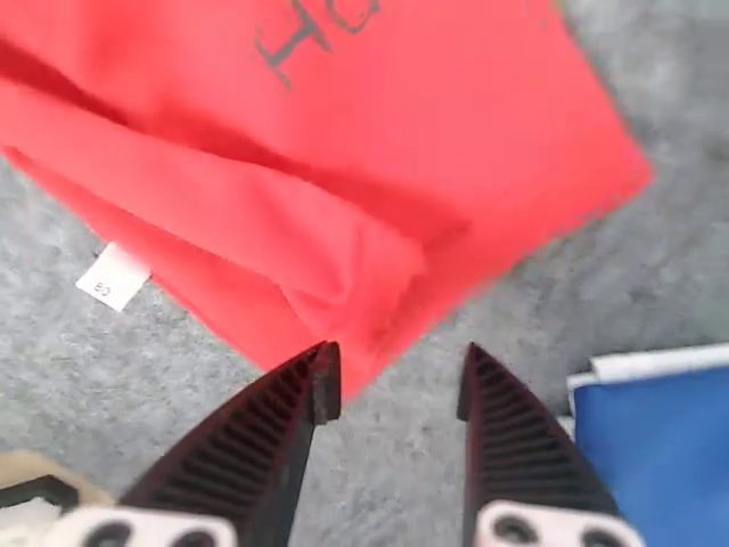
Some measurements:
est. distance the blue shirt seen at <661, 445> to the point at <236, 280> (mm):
151
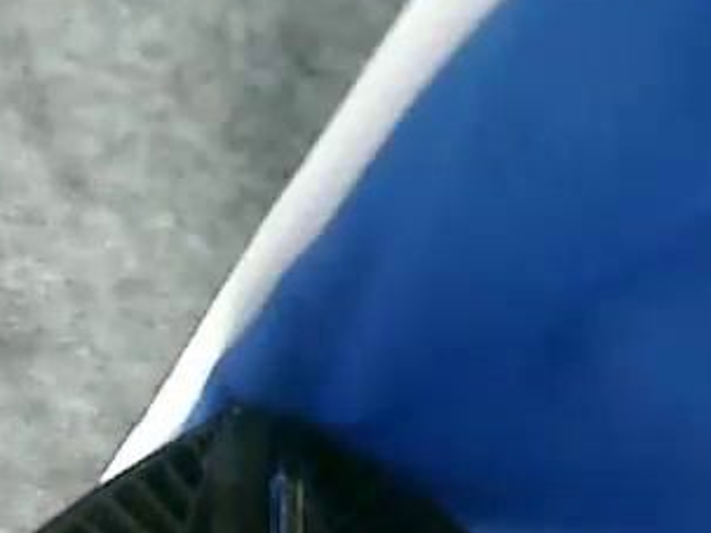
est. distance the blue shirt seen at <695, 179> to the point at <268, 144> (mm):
43
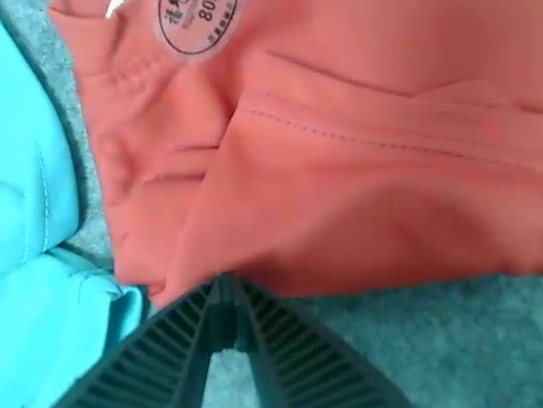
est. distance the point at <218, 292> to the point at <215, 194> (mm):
34
